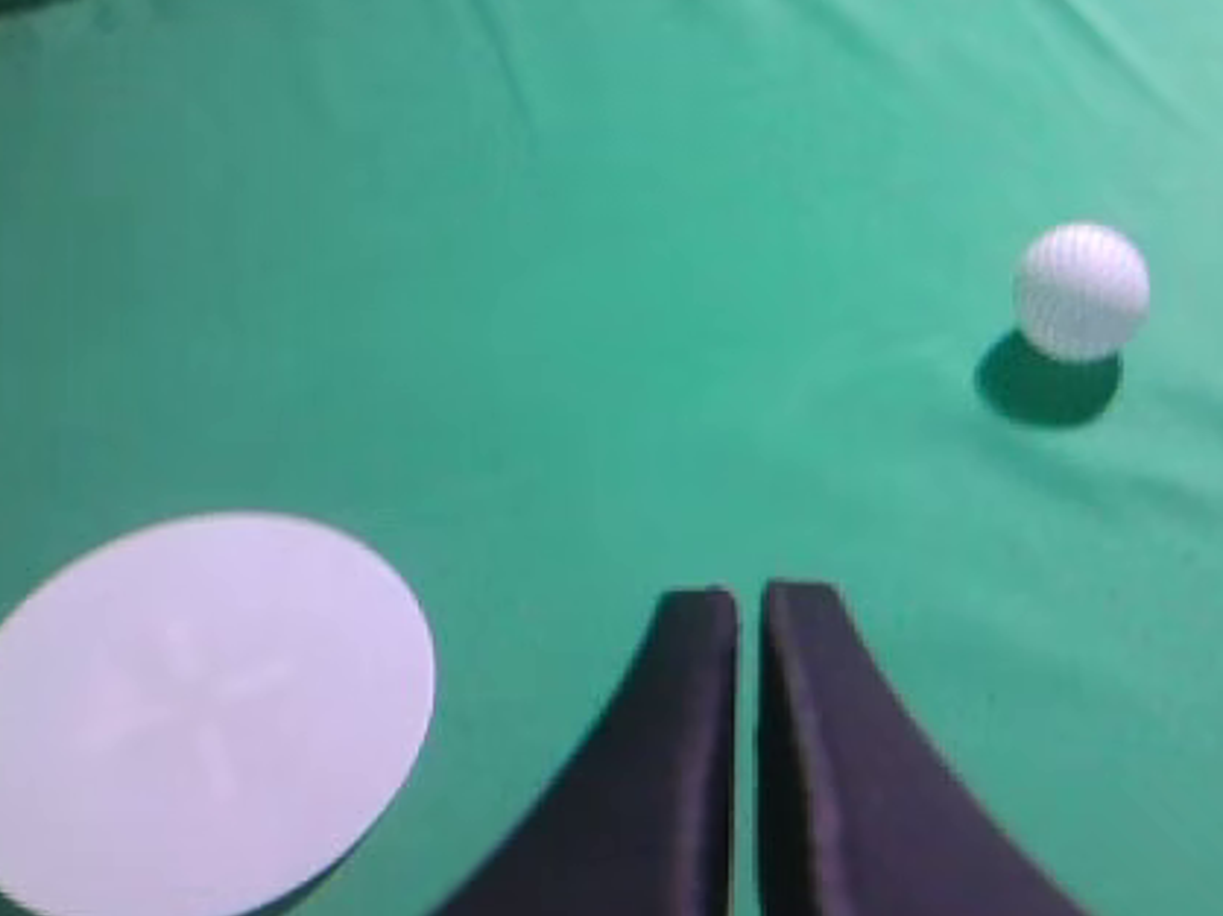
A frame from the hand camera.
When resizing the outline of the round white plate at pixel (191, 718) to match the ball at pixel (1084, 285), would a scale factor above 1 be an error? yes
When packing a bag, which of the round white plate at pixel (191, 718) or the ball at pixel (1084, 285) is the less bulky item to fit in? the ball
